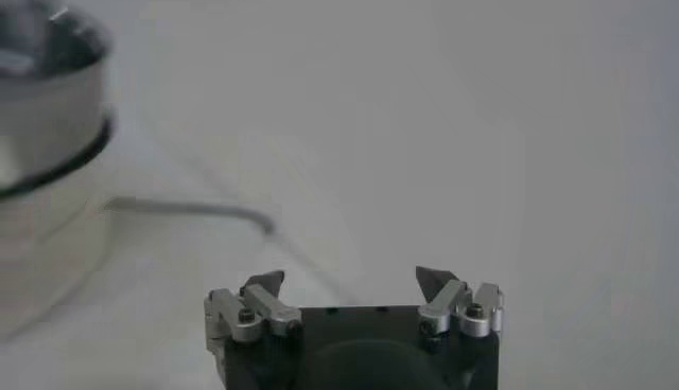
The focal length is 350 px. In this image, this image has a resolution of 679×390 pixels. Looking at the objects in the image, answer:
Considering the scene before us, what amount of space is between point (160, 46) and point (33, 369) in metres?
0.441

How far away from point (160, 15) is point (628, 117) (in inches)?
23.01

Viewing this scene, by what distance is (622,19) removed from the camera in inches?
11.13

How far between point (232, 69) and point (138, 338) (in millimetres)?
342

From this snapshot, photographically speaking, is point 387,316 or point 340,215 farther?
point 340,215

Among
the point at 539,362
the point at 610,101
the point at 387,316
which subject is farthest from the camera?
the point at 539,362

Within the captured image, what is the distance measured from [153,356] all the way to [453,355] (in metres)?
0.302

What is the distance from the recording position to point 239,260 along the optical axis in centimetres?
46.5

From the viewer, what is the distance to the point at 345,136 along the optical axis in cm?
41.1

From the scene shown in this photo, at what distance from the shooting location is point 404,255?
41.6 cm

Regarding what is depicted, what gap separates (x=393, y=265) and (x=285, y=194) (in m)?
0.175

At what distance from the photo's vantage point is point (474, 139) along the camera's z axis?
0.340 metres

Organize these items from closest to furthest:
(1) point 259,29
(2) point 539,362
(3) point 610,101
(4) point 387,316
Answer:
(4) point 387,316 < (3) point 610,101 < (2) point 539,362 < (1) point 259,29

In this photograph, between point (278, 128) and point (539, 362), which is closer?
point (539, 362)

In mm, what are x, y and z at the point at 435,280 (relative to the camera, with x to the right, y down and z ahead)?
(54, 45, 201)

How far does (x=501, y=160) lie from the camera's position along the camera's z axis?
34.1 cm

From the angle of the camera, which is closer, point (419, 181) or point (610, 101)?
point (610, 101)

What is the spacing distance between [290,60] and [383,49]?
0.122 metres

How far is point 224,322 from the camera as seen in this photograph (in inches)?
6.12

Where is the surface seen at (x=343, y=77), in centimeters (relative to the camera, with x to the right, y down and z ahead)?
(0.1, -13.8, 39.0)

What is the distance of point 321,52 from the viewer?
0.394 metres

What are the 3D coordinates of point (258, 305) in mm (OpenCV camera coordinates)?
(-39, 48, 162)

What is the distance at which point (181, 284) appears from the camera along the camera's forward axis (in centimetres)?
40.2
